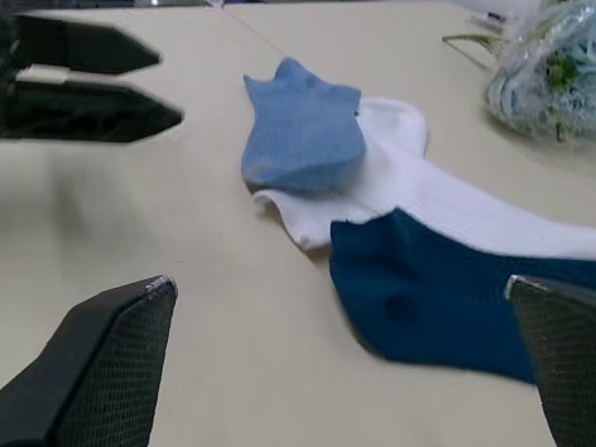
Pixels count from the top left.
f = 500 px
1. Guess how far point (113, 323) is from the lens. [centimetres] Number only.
7.1
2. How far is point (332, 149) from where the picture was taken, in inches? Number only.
12.4
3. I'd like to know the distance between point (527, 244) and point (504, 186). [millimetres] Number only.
76
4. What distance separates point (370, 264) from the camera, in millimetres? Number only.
242
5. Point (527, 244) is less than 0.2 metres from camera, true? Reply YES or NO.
NO.
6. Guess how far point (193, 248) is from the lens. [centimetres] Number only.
25.5
